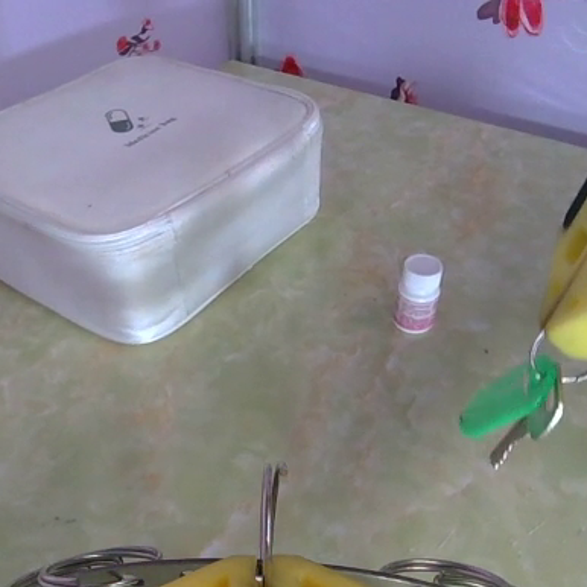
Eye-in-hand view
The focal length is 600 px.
Would a 1.4 centimeters slot accommodate the small white-capped vial widthwise? True or false? false
Tell me the actual length of the small white-capped vial. Give it in cm. Number only. 5.7
What distance is the green-headed key from the camera at? Give it in cm. Number only. 20.1
